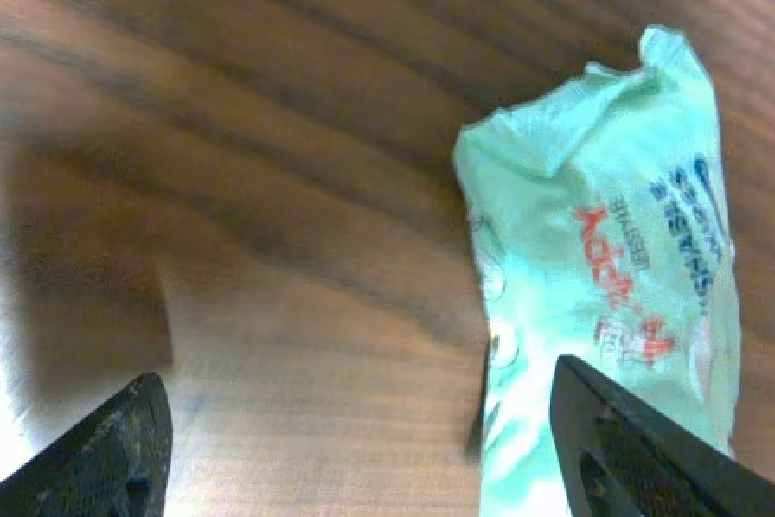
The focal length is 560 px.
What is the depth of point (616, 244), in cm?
11.8
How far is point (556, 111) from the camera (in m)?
0.125
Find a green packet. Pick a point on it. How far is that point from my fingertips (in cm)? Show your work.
Where the fingertips would meet: pixel (345, 416), depth ≈ 9.5 cm
Green packet: pixel (587, 166), depth ≈ 12.1 cm
Forward = object depth - fingertip depth = 12.1 - 9.5 = 2.6 cm
Right of the fingertips ≈ 5.3 cm
Down from the fingertips ≈ -4.4 cm
Total distance = √(forward² + right² + down²) = √(2.6² + 5.3² + (-4.4)²) = 7.4 cm
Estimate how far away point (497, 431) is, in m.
0.129
